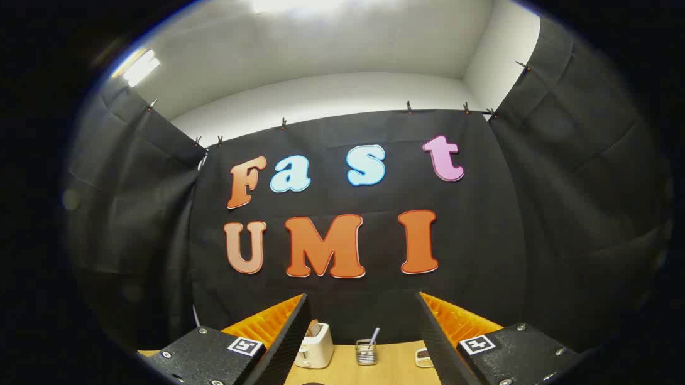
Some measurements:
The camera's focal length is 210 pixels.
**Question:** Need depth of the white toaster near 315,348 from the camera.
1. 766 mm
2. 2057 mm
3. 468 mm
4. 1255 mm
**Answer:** 3

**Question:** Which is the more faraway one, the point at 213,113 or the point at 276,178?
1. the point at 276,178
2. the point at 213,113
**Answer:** 2

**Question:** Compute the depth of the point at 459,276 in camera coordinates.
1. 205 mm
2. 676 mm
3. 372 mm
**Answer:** 2

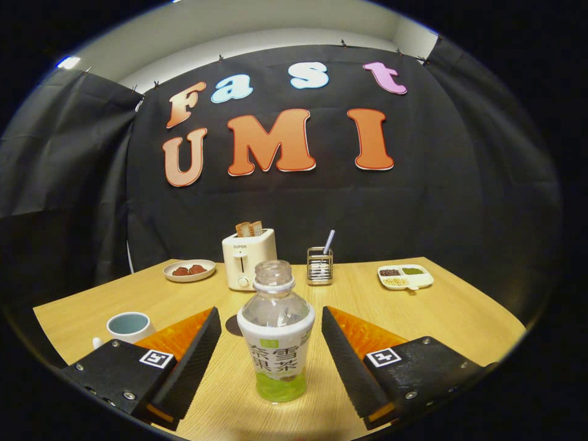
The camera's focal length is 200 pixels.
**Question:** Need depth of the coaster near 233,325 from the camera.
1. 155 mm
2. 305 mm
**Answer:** 2

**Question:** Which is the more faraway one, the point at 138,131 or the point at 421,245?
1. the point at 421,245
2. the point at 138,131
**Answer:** 2

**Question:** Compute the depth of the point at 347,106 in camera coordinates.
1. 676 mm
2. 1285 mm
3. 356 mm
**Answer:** 1

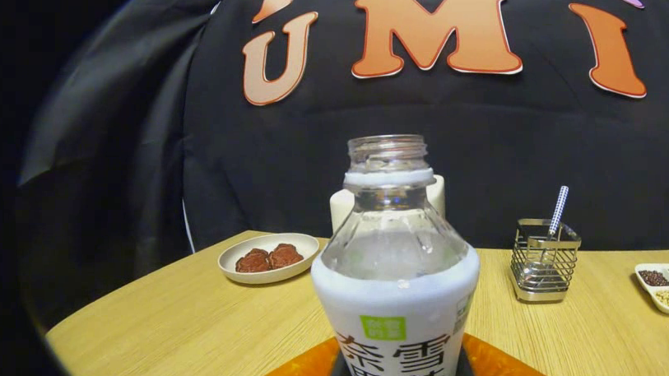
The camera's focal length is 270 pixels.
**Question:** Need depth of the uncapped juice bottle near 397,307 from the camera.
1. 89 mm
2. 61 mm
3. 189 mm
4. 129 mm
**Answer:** 2

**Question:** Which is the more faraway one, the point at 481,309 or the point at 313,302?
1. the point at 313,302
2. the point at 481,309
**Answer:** 1

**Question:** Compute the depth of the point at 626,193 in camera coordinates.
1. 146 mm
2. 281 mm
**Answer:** 2

